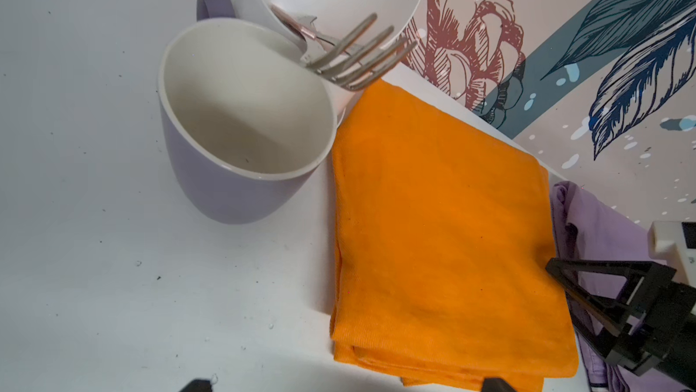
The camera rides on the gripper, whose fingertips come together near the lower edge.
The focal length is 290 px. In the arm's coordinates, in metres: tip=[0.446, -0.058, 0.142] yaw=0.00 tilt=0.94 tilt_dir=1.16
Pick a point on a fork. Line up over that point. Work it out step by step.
Fork: pixel (340, 73)
Spot straight below the gripper: (260, 367)
Gap right in the picture ≈ -0.004 m
Gap up in the picture ≈ 0.126 m
Picture right, in the arm's axes = (cos(yaw), sin(yaw)) = (cos(0.00), sin(0.00)) = (1.000, 0.000)
Picture up, in the arm's axes = (-sin(yaw), cos(yaw)) = (0.000, 1.000)
Move = gap right · picture right + gap up · picture up = -0.004 · (1.000, 0.000) + 0.126 · (0.000, 1.000) = (-0.004, 0.126) m
New position = tip + move = (0.446, -0.058) + (-0.004, 0.126) = (0.442, 0.068) m
Length of the move = √((-0.004)² + 0.126²) = 0.126 m
Lined up before moving (within 0.02 m)? 0.126 ≥ 0.02, so no
